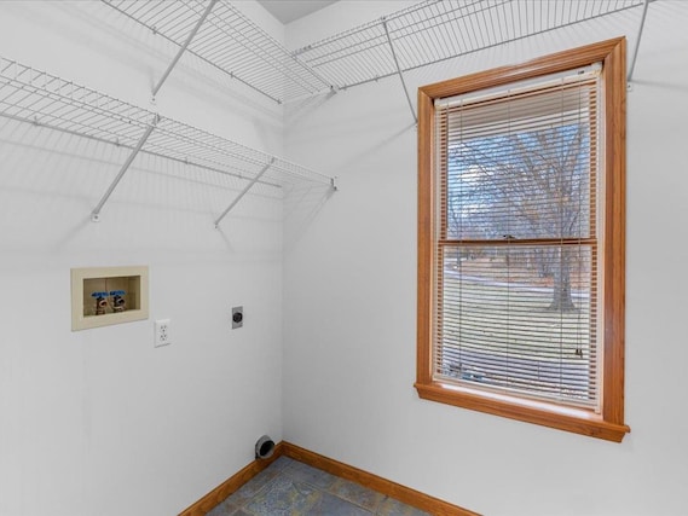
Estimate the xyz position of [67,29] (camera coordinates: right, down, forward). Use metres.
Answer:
(-0.94, -0.78, 1.24)

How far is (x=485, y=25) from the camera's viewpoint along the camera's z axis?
1.53m

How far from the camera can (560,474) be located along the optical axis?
1.40 m

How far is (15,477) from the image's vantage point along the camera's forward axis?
1.15 meters

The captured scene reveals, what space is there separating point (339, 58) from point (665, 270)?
1.71m

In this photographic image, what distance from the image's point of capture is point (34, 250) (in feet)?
3.85

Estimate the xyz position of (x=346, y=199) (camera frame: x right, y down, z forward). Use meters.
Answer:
(0.02, -0.32, 1.93)

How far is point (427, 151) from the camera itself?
166cm

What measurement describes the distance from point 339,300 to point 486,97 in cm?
125

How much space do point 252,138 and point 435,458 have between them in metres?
1.92

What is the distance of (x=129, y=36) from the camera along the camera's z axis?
1.41m

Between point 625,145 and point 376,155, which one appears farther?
point 376,155

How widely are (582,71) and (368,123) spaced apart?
3.19 ft

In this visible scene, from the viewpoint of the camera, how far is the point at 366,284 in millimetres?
1867

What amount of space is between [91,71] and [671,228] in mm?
2180

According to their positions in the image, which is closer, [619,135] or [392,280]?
[619,135]

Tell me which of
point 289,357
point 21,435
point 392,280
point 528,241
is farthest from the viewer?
point 289,357

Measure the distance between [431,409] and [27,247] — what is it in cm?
171

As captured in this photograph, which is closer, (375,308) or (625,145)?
(625,145)

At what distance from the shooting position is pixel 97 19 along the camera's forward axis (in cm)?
131

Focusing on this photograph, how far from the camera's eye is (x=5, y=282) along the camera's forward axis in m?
1.12

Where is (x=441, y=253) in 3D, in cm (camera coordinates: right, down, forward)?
(49, -2, 169)

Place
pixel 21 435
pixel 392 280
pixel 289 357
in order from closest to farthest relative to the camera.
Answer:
pixel 21 435, pixel 392 280, pixel 289 357
